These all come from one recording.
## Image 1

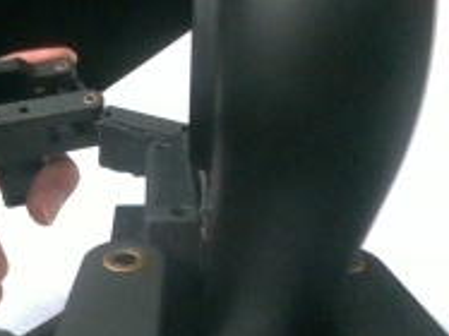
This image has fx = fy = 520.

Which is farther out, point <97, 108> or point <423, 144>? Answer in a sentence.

Checking point <97, 108> against point <423, 144>, the farther from the camera turns out to be point <423, 144>.

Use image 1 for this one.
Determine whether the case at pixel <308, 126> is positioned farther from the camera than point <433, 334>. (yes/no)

no

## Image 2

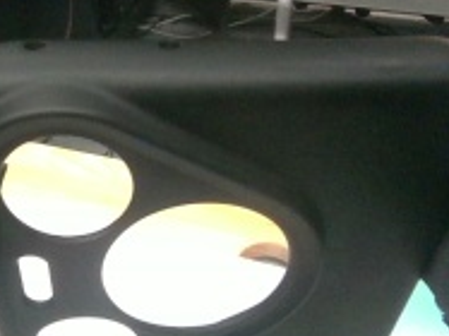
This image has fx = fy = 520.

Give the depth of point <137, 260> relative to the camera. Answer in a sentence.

From the viewpoint of this photo, point <137, 260> is 38.2 cm away.

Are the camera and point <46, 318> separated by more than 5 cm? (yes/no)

yes

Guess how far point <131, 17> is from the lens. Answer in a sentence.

The z-distance from the camera to point <131, 17> is 191.3 cm.

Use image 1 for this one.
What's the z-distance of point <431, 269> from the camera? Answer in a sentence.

Point <431, 269> lies at roughly 26.2 cm from the camera.

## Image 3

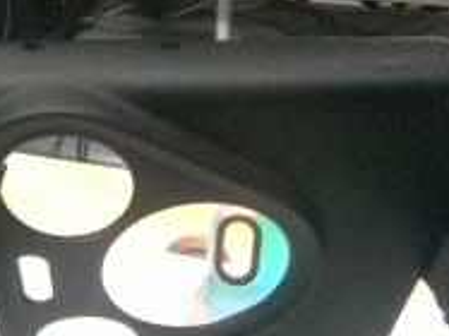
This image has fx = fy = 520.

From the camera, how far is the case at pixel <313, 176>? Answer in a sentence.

The camera sees the case at pixel <313, 176> at a depth of 7.7 cm.

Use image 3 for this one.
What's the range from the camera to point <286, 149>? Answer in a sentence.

Along the camera's viewing axis, point <286, 149> is 7.5 cm out.

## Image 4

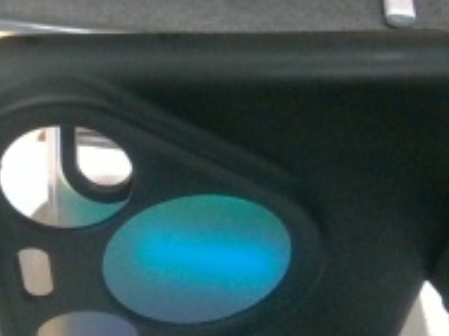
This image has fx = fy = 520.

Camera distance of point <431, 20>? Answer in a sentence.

Point <431, 20> has a depth from the camera of 140.0 cm.

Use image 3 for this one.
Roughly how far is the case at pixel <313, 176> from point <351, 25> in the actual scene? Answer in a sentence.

Measured in 3D, the distance from the case at pixel <313, 176> to point <351, 25> is 198.9 cm.

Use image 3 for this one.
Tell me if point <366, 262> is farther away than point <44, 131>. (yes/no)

yes

